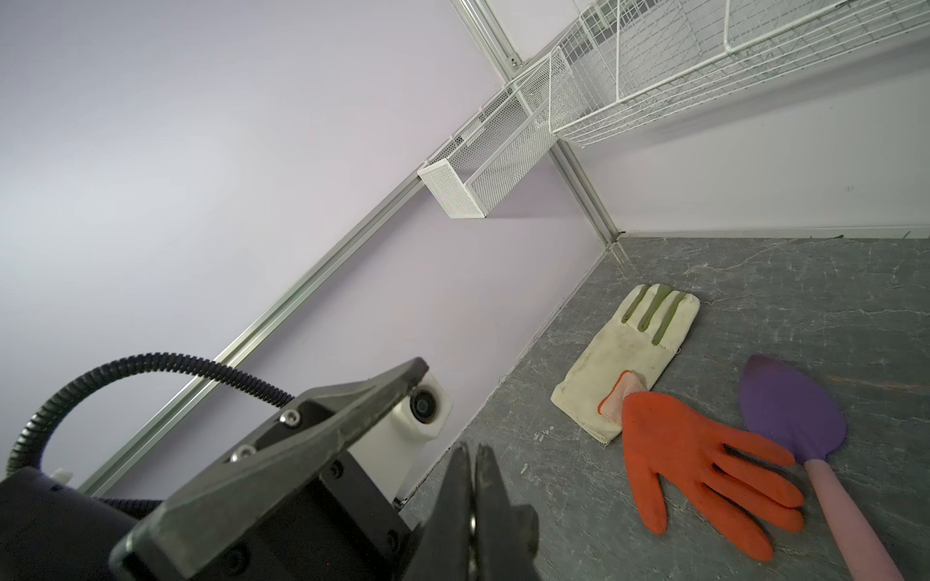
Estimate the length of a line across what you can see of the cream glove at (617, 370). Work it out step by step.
Actual span ≈ 24.5 cm
Edges: (577, 423), (679, 291)
Apparent span = sqrt((679 - 577)^2 + (423 - 291)^2) = 167 px
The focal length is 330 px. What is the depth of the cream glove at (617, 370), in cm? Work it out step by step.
Depth = focal length * actual span / apparent span = 330 * 24.5 / 167 = 48.4 cm
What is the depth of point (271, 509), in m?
0.091
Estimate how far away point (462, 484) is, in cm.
7.7
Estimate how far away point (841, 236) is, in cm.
41.8
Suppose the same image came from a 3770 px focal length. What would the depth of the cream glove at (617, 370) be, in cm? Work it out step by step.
Depth = focal length * actual span / apparent span = 3770 * 24.5 / 167 = 553.1 cm
